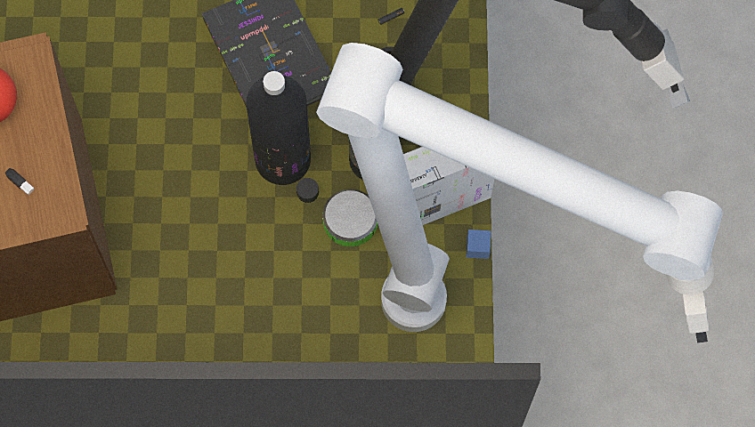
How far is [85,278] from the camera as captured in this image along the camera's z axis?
2679 millimetres

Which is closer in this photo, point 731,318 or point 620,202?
point 620,202

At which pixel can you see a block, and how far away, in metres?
(478, 244), 2.778 metres

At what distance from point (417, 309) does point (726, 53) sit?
1248 mm

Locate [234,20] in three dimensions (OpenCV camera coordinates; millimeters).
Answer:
(-229, -309, 2914)

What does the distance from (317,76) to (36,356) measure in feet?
2.027

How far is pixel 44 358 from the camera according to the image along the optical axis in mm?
2750

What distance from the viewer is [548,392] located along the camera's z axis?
340.7 centimetres

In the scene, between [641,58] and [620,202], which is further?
[641,58]

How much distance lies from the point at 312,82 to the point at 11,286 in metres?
0.585

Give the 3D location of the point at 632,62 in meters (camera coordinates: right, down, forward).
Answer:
(0.508, -0.301, 3.626)

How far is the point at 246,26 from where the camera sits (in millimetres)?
2911

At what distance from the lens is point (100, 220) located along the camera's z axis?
9.060 feet

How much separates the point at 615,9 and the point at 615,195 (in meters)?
0.456

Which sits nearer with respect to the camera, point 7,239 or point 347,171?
point 7,239

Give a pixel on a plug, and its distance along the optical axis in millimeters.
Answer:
(19, 181), 2496 millimeters

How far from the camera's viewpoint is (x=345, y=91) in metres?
2.030

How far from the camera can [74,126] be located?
2.669m

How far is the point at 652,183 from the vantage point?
3.544m
